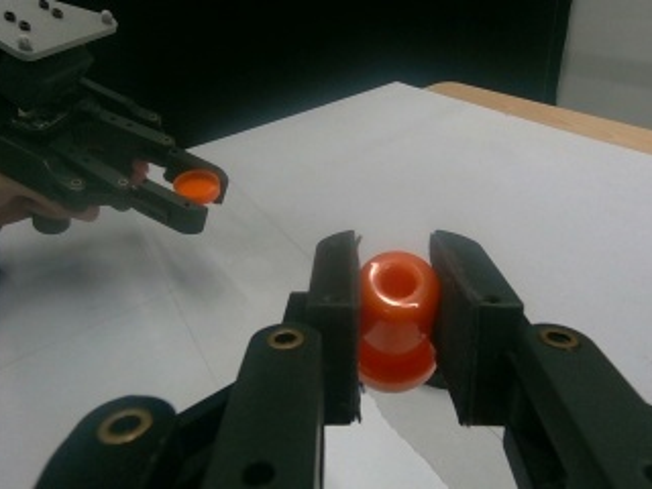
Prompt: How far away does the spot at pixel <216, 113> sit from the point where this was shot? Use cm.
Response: 71.8 centimeters.

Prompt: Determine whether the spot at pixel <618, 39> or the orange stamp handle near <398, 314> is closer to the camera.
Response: The orange stamp handle near <398, 314>.

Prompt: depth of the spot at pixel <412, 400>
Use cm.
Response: 21.1 centimeters.

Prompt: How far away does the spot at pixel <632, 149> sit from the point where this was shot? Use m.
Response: 0.407 meters.

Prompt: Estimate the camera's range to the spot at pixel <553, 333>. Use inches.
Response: 2.6 inches.

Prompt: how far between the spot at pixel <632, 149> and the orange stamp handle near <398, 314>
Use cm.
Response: 44.0 centimeters.

